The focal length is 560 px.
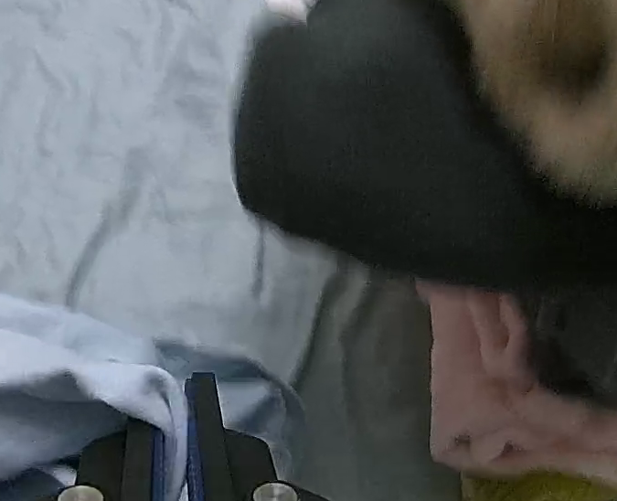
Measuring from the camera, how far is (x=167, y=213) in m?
0.36

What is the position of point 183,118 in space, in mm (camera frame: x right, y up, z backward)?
(-92, 100, -410)

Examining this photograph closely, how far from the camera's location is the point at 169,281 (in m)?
0.33

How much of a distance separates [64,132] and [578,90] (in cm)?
39.7

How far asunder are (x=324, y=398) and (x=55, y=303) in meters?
0.17

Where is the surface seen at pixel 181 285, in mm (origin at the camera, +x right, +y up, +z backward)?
(-76, -21, -332)

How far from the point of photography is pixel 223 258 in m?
0.35

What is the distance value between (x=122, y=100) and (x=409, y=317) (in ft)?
0.94

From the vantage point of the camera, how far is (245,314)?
328 millimetres

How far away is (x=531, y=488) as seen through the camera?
235 millimetres

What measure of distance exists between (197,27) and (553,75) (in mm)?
456

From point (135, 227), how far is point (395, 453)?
0.21 m

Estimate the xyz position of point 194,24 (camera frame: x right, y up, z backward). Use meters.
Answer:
(-0.105, 0.224, -0.516)

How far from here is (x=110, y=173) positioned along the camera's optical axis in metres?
0.38

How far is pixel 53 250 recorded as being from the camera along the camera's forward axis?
335mm

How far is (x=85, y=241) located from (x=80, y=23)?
317 mm

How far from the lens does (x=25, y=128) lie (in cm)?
41.8

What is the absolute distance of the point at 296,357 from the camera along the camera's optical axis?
319mm
